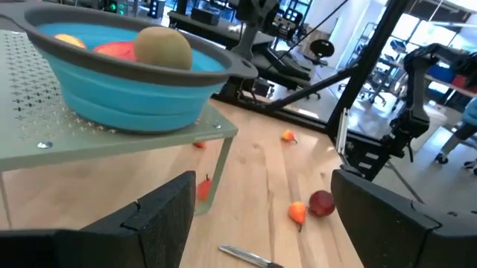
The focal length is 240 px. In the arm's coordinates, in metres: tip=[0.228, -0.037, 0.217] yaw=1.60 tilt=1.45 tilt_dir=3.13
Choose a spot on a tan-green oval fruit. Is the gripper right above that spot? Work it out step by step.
Tan-green oval fruit: pixel (162, 49)
Where the gripper would land: below the picture
Offset right in the picture ≈ -0.088 m
Offset up in the picture ≈ 0.139 m
Picture right, in the arm's axes = (cos(yaw), sin(yaw)) = (cos(1.60), sin(1.60)) = (-0.029, 1.000)
Picture up, in the arm's axes = (-sin(yaw), cos(yaw)) = (-1.000, -0.029)
Move = offset right · picture right + offset up · picture up = -0.088 · (-0.029, 1.000) + 0.139 · (-1.000, -0.029) = (-0.136, -0.092) m
Goal = tip + move = (0.228, -0.037) + (-0.136, -0.092) = (0.092, -0.129) m
Distance to move = √((-0.136)² + (-0.092)²) = 0.164 m
Lined up (within 0.02 m)? 0.164 ≥ 0.02, so no
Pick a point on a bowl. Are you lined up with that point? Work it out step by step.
Bowl: pixel (138, 97)
Where the gripper would land: below the picture
Offset right in the picture ≈ -0.089 m
Offset up in the picture ≈ 0.097 m
Picture right, in the arm's axes = (cos(yaw), sin(yaw)) = (cos(1.60), sin(1.60)) = (-0.029, 1.000)
Picture up, in the arm's axes = (-sin(yaw), cos(yaw)) = (-1.000, -0.029)
Move = offset right · picture right + offset up · picture up = -0.089 · (-0.029, 1.000) + 0.097 · (-1.000, -0.029) = (-0.094, -0.092) m
Goal = tip + move = (0.228, -0.037) + (-0.094, -0.092) = (0.134, -0.129) m
Distance to move = √((-0.094)² + (-0.092)²) = 0.132 m
Lined up (within 0.02 m)? 0.132 ≥ 0.02, so no
